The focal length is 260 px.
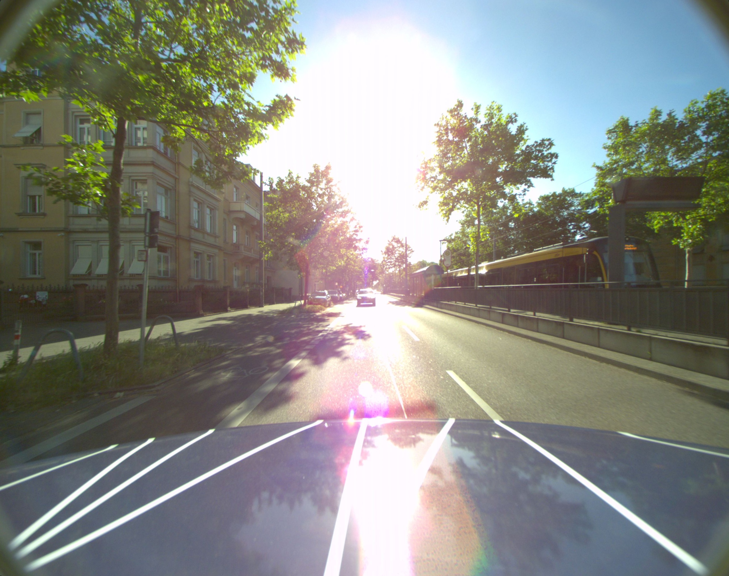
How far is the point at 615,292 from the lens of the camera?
5289 mm

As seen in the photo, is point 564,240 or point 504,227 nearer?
point 564,240

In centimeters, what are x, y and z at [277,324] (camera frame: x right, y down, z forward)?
(-449, 168, 1292)

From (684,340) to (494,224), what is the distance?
48.9 m

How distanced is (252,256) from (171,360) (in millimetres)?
23976

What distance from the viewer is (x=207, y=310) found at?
54.0 feet

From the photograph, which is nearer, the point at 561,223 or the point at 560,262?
the point at 560,262

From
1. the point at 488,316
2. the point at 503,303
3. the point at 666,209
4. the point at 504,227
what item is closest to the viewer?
the point at 666,209

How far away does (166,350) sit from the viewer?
244 inches

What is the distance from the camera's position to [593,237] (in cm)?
3051

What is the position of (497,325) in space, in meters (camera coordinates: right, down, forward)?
(5.05, 1.34, 9.81)

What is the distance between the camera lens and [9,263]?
51.2 feet

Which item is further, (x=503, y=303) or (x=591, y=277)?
(x=591, y=277)

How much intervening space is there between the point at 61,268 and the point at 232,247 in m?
11.8

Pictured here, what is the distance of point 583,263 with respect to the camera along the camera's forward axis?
10.5 m

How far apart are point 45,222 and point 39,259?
2290mm

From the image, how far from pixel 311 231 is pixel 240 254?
1223 cm

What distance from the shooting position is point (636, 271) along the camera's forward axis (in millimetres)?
10615

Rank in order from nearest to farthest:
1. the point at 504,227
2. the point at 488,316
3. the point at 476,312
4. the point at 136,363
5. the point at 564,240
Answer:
the point at 136,363 → the point at 488,316 → the point at 476,312 → the point at 564,240 → the point at 504,227

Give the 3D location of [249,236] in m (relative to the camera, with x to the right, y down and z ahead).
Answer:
(-13.56, -6.37, 29.89)

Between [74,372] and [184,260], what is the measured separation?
16402 millimetres

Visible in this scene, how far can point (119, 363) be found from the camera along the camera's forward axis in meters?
4.83

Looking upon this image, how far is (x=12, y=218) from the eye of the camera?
614 inches
